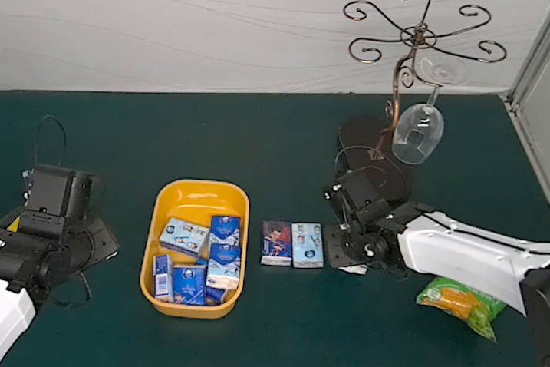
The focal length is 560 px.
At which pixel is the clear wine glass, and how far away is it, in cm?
(418, 133), 90.7 cm
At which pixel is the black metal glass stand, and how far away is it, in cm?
(366, 144), 111.5 cm
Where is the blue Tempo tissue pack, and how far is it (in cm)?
(188, 282), 89.4 cm
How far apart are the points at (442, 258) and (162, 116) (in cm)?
72.9
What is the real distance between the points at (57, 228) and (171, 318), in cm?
38.1
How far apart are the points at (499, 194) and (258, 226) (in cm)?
48.4
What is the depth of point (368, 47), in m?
0.847
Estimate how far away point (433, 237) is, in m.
0.628
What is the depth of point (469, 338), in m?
0.875
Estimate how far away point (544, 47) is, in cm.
114.2
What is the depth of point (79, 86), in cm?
124.8
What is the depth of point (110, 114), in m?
1.211
